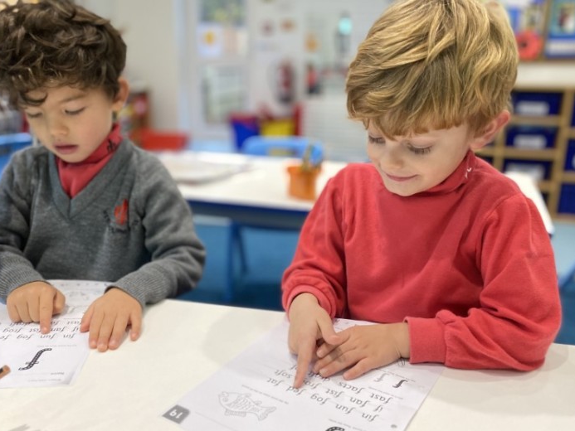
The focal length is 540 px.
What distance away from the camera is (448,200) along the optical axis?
0.81 m

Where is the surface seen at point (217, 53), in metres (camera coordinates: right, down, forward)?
(-0.62, -1.43, 4.77)

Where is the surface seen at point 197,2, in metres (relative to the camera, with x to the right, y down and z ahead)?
(-0.79, -1.87, 4.71)

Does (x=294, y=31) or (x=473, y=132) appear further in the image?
(x=294, y=31)

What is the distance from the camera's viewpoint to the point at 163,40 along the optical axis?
4.69 metres

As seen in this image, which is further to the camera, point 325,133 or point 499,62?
point 325,133

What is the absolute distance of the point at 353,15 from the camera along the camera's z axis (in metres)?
4.29

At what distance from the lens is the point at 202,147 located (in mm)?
4988

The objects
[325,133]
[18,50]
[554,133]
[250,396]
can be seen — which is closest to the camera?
[250,396]

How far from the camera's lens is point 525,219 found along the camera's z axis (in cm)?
75

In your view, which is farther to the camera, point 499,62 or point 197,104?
point 197,104

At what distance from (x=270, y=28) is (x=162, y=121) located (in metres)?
1.28

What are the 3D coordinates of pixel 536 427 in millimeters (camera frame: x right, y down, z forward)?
(268, 229, 592)

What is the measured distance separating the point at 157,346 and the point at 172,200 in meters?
0.37

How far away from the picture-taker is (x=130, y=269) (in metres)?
1.07

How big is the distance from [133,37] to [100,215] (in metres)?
4.11

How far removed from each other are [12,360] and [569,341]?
6.73ft

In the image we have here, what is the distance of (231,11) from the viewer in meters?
4.64

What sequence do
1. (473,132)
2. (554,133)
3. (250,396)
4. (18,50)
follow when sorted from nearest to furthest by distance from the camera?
(250,396)
(473,132)
(18,50)
(554,133)

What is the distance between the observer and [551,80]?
3744 mm

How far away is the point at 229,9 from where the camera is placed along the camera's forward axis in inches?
183

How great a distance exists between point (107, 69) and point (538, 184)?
330 cm

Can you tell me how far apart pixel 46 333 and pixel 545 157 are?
11.5ft
